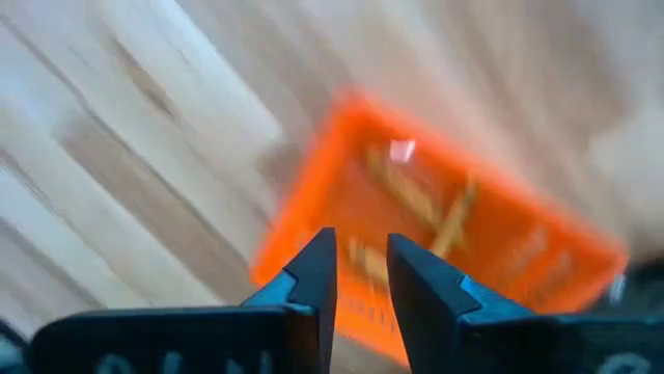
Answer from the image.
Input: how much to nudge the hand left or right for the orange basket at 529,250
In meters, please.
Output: 0.106 meters to the right.
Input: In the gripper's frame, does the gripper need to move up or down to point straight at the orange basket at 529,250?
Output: Down.
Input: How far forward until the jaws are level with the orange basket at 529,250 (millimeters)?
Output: 83 millimeters.
